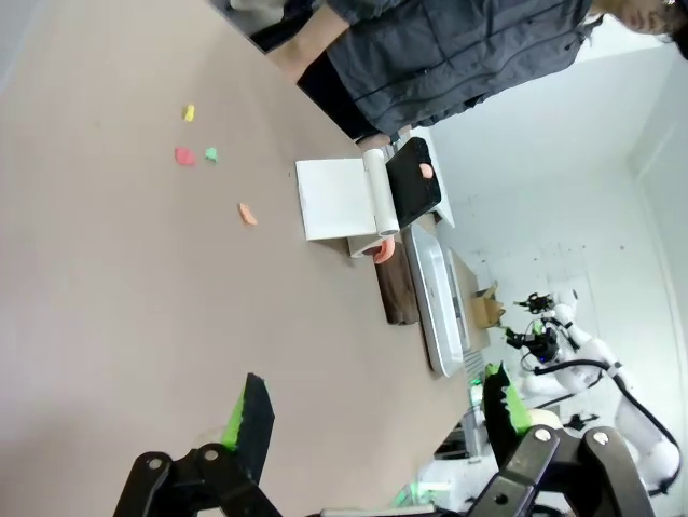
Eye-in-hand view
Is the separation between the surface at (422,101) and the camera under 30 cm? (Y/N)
N
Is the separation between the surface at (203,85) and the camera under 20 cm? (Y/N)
N
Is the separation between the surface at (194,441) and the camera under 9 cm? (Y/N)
N
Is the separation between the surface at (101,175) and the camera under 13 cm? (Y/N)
N
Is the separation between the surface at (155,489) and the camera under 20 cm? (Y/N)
Y
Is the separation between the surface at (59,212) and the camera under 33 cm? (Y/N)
Y
